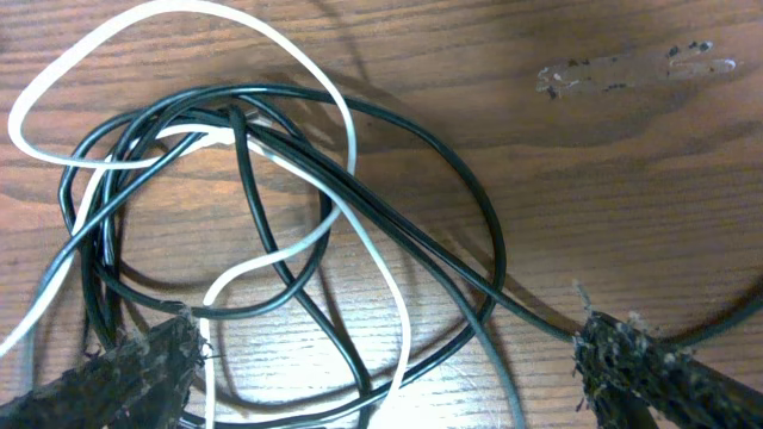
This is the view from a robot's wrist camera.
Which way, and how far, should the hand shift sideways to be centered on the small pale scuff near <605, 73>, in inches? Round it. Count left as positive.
-4
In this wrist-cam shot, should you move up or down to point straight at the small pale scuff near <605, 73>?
up
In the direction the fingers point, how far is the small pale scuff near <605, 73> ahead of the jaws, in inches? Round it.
4
